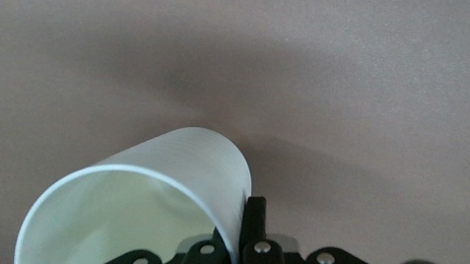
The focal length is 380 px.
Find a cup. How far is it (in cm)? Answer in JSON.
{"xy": [177, 186], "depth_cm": 12.1}
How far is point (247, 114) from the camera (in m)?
0.228
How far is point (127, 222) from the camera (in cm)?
17.6
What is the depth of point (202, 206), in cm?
12.1
